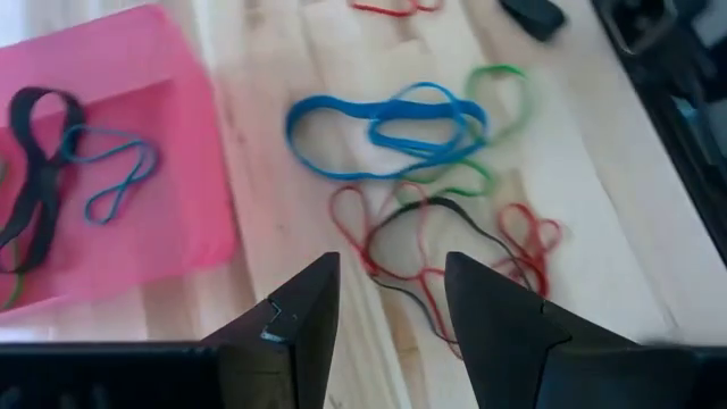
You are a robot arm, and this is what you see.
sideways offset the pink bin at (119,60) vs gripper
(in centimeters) It's 20.3 centimeters to the left.
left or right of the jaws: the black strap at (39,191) Left, judging by the image.
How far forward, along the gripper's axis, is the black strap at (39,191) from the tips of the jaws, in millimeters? 184 millimeters along the approach axis.
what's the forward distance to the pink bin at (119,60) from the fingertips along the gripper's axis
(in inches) About 8.2 inches, forward only.
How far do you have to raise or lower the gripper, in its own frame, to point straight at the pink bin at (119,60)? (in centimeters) The up/down offset of the pink bin at (119,60) from the tool axis, in the gripper's frame, is 6.6 centimeters up.
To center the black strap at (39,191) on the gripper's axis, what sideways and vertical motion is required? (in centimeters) Move 27.6 centimeters to the left and 3.3 centimeters down.
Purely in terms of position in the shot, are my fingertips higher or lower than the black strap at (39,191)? The fingertips are lower in the shot.
